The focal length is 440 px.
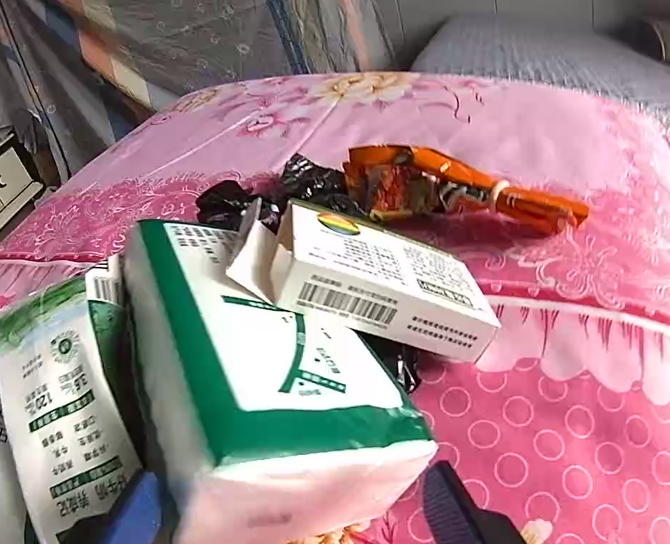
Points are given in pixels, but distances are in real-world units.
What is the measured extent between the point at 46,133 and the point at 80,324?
232.5cm

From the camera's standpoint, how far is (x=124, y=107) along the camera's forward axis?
1656mm

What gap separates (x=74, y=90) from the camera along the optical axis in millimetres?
1649

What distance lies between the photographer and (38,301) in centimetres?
16.5

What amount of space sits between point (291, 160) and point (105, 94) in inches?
68.44

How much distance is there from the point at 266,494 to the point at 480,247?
0.665ft

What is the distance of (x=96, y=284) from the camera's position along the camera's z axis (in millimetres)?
175

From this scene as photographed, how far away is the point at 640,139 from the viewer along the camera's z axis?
1.140 feet

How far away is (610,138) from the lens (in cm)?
34.2

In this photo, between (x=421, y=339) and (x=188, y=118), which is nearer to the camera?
(x=421, y=339)

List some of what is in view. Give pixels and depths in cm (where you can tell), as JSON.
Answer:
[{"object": "white box", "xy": [385, 282], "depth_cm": 16.7}, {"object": "orange wrapper", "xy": [450, 189], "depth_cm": 25.8}, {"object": "green-and-white tissue pack", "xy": [271, 390], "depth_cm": 12.3}, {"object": "pink flowered bed", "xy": [579, 433], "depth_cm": 15.7}, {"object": "crumpled black bag", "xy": [292, 189]}]

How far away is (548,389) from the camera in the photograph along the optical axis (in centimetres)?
17.7

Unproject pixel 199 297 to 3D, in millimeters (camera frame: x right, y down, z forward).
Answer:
(-48, 8, 150)

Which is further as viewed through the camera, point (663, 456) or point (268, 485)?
point (663, 456)

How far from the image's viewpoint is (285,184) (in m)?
0.329

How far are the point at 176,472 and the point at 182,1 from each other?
1.653 meters

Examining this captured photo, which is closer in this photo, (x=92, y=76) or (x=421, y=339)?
(x=421, y=339)

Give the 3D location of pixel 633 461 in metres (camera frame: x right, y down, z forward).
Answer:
(0.129, 0.070, 0.142)
